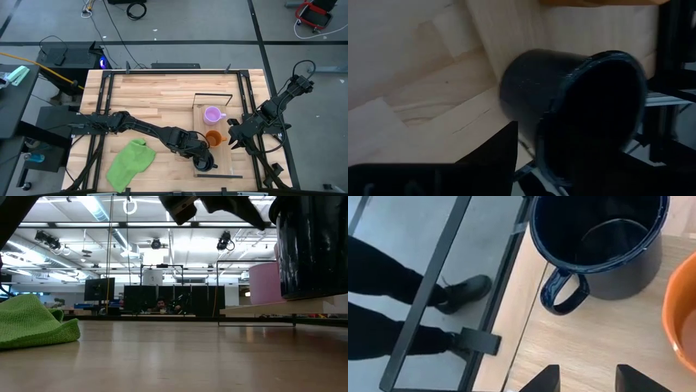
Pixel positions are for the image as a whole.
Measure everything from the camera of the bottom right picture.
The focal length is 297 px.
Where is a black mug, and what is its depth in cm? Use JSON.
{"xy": [599, 222], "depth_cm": 28.0}
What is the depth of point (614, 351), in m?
0.270
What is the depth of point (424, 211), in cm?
161.2
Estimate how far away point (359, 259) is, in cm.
78.8
